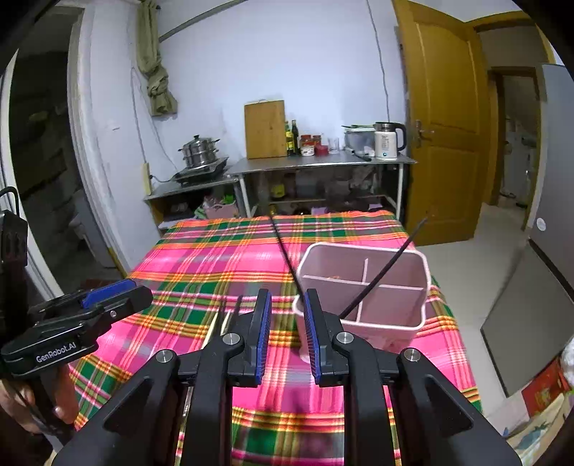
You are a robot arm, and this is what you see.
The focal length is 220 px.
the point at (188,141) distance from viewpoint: 1.57 m
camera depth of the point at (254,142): 1.53 m
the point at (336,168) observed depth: 1.53 m
